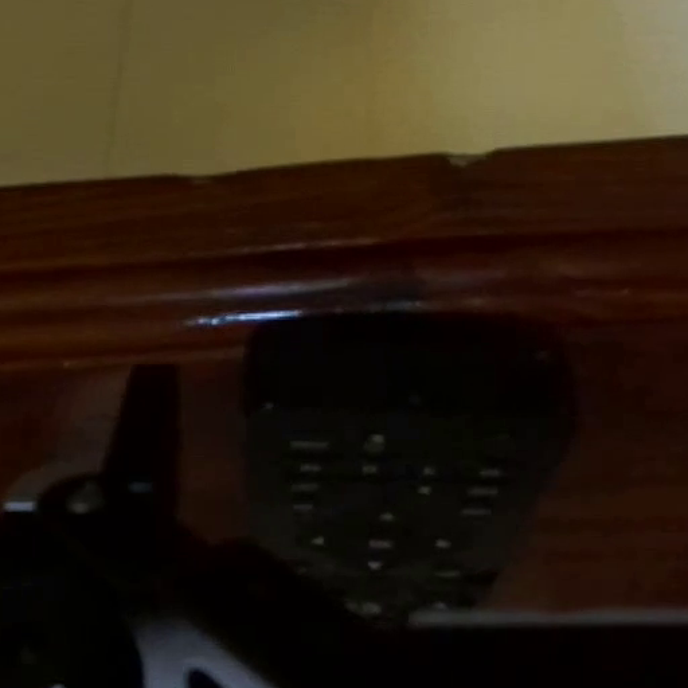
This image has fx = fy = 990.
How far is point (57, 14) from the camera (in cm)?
37.6
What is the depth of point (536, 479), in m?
0.18
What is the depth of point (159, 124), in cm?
33.1
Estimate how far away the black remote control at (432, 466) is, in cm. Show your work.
Actual size ~ 5.8 cm
Opposite edges: (244, 473), (560, 462)
Size in the image = sqrt((560 - 244)**2 + (473 - 462)**2) = 316 px
Distance = focal length * actual size / size in the image = 990 * 5.8 / 316 = 18.2 cm
